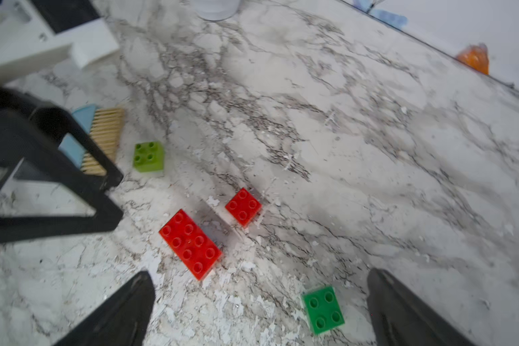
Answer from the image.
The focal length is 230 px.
claw alignment to the green brick seen at (322, 305): Right: 2.5 in and down: 5.1 in.
fingertip-to-long red studded plastic brick seen at (185, 238) lateral offset: Left: 2.8 in.
the green brick seen at (322, 305) forward separation from the gripper tips along the tool axis: 2.9 in.
